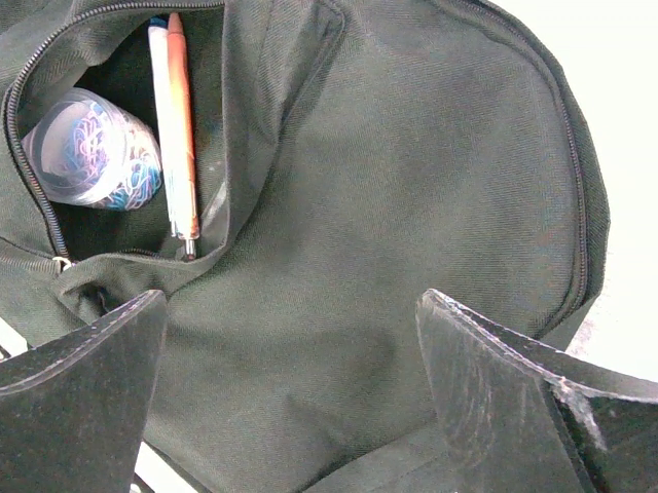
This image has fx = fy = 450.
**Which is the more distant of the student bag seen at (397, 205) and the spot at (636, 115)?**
spot at (636, 115)

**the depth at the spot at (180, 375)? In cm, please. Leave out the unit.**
24.3

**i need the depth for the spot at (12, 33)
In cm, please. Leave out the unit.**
24.7

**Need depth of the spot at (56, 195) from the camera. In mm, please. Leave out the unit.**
218

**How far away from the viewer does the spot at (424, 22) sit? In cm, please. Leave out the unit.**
21.1

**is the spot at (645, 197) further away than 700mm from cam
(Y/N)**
N.

